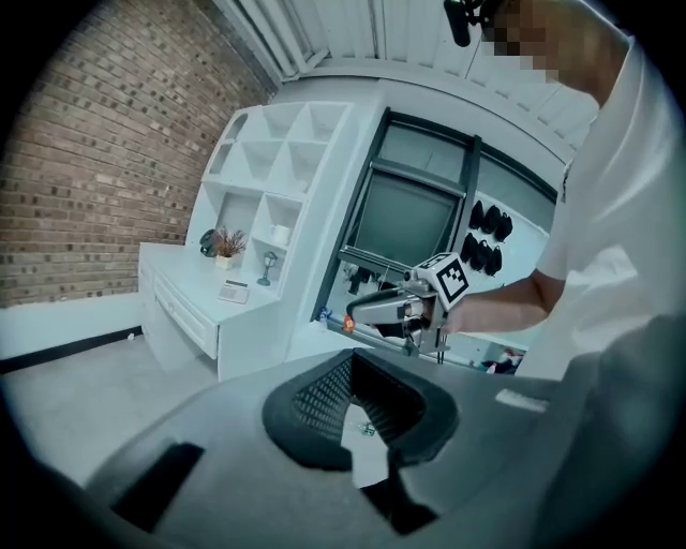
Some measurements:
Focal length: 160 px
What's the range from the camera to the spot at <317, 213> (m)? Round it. The spot at <317, 213> sits about 0.86 meters away.
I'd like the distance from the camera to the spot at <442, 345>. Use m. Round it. Around 0.24 meters.
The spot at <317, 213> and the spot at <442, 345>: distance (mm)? That's roughly 832 millimeters.
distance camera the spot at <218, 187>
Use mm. The depth is 971 millimeters.
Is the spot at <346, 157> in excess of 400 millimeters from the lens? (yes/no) yes
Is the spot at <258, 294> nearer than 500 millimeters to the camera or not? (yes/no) no
